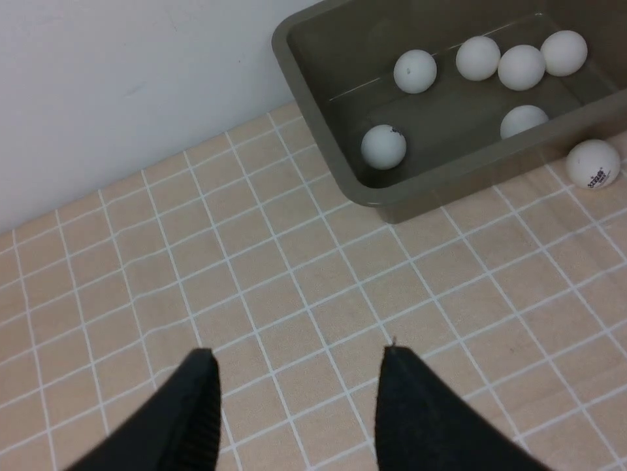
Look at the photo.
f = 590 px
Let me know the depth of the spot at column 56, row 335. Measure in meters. 0.523m from the camera.
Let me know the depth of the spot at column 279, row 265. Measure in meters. 0.521m from the camera.
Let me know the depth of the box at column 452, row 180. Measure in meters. 0.431m from the camera.
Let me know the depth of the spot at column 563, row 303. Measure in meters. 0.461m from the camera.
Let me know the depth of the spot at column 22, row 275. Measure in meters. 0.563m from the camera.
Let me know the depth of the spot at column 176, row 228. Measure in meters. 0.560m from the camera.
